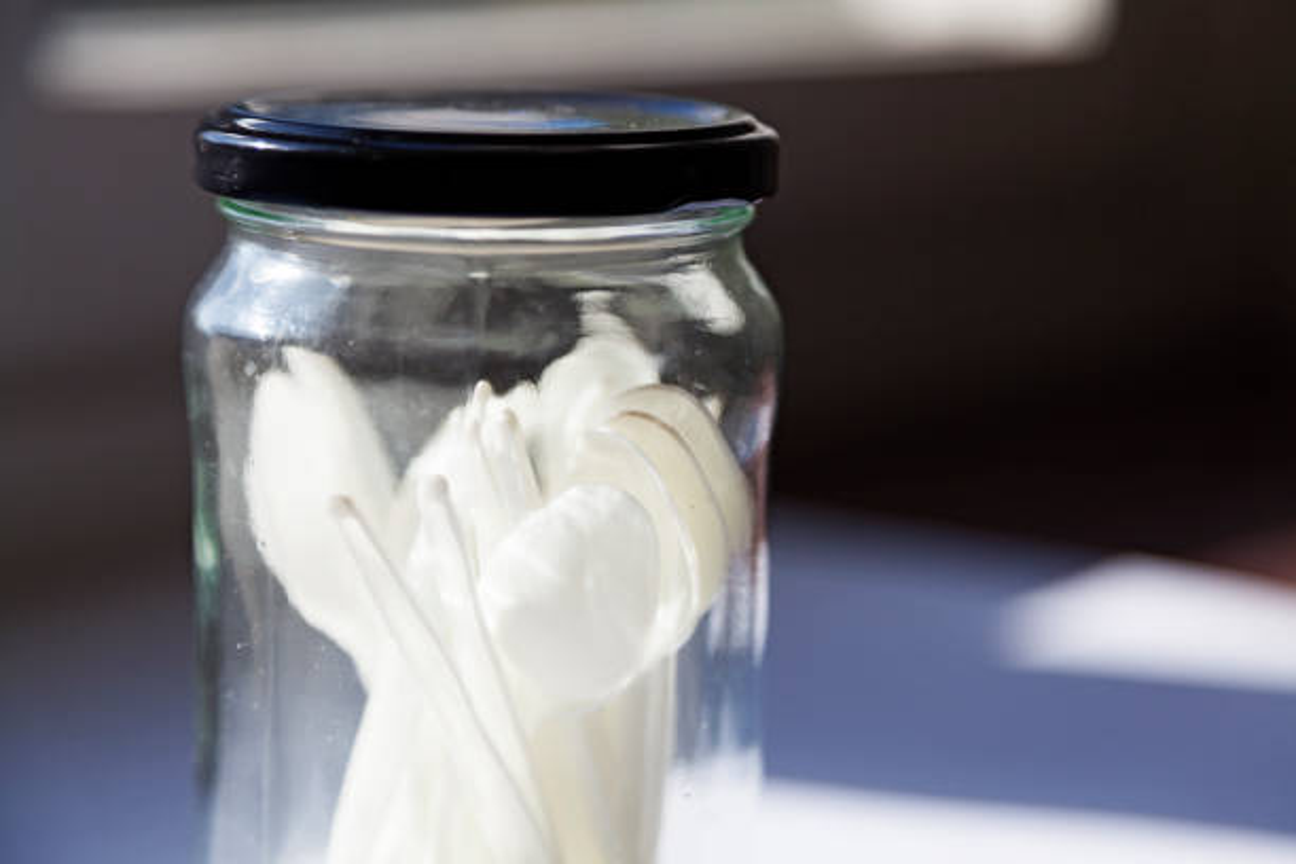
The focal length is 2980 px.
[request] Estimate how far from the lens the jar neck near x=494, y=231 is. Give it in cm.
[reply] Approximately 36.4 cm
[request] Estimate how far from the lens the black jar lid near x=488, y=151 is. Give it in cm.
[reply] Approximately 35.1 cm
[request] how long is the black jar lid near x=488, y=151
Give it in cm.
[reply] Approximately 6.9 cm
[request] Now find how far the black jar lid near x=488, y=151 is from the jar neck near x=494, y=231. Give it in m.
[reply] Approximately 0.016 m
